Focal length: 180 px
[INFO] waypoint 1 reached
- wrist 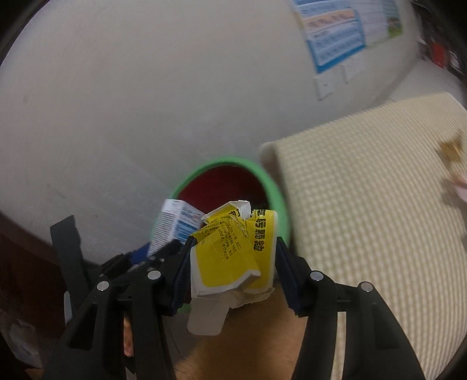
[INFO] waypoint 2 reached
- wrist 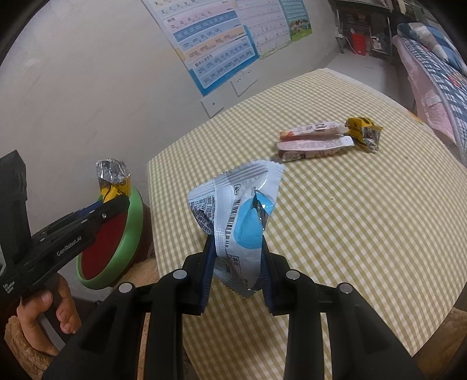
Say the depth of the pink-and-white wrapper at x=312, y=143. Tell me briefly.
21.6 cm or so.

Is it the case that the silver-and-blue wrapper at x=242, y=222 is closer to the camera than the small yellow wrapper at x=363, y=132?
yes

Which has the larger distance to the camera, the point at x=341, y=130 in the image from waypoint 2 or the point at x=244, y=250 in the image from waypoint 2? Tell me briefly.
The point at x=341, y=130 in the image from waypoint 2 sits farther back.

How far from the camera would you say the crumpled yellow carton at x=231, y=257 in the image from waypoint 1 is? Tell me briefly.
Around 9.8 cm.

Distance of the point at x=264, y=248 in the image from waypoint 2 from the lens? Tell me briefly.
9.4 cm.

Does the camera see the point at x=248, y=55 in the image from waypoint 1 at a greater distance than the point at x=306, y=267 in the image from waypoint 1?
yes

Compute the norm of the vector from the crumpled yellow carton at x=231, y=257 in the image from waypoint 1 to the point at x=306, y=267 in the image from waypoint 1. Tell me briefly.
It comes to 4.2 cm.

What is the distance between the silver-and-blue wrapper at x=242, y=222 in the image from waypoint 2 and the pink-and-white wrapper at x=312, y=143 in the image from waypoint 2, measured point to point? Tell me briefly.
About 18.2 cm, straight-line.

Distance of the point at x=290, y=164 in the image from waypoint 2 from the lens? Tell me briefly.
About 24.0 cm from the camera.

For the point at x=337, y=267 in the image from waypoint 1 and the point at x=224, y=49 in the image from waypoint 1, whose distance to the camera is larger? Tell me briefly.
The point at x=224, y=49 in the image from waypoint 1 sits farther back.

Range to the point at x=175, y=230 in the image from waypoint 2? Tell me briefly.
Looks like 25.4 cm.

